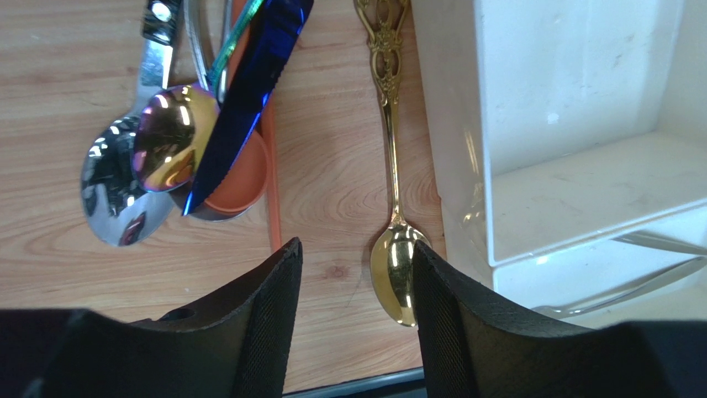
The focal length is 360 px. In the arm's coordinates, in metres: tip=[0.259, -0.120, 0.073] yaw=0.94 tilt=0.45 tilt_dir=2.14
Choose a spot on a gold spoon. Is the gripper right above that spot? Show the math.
Gold spoon: at (396, 273)
Going straight down, the gripper lands at: (337, 184)
Gap right in the picture ~ 0.032 m
Gap up in the picture ~ -0.052 m
Picture right, in the arm's axes = (cos(yaw), sin(yaw)) = (cos(0.94), sin(0.94)) = (0.590, 0.808)
Picture up, in the arm's axes = (-sin(yaw), cos(yaw)) = (-0.808, 0.590)
Move = gap right * picture right + gap up * picture up = 0.032 * (0.590, 0.808) + (-0.052) * (-0.808, 0.590) = (0.061, -0.005) m
Target = tip + move = (0.259, -0.120) + (0.061, -0.005) = (0.320, -0.125) m
Distance to move = sqrt(0.061**2 + (-0.005)**2) = 0.061 m
Lined up (within 0.02 m)? 0.061 >= 0.02, so no
